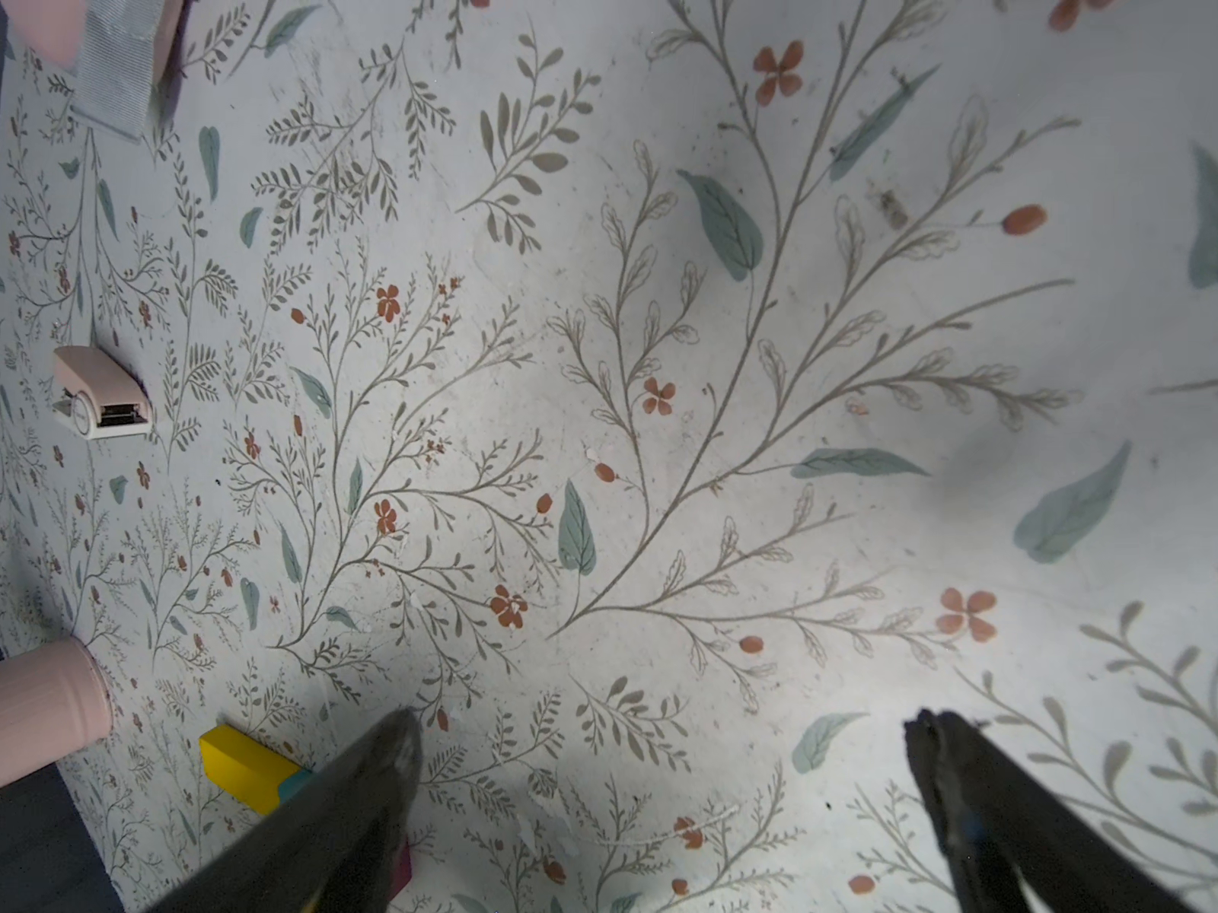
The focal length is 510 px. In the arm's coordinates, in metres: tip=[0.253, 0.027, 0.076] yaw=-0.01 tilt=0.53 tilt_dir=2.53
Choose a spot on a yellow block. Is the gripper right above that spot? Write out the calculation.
Yellow block: pixel (246, 768)
Where the gripper would land: (783, 590)
Offset right in the picture ≈ -0.322 m
Offset up in the picture ≈ -0.169 m
Picture right, in the arm's axes = (cos(yaw), sin(yaw)) = (cos(-0.01), sin(-0.01)) = (1.000, -0.010)
Picture up, in the arm's axes = (-sin(yaw), cos(yaw)) = (0.010, 1.000)
Move = offset right × picture right + offset up × picture up = -0.322 × (1.000, -0.010) + (-0.169) × (0.010, 1.000) = (-0.324, -0.166) m
New position = tip + move = (0.253, 0.027) + (-0.324, -0.166) = (-0.071, -0.139) m
Length of the move = √((-0.324)² + (-0.166)²) = 0.364 m
Lined up (within 0.02 m)? 0.364 ≥ 0.02, so no
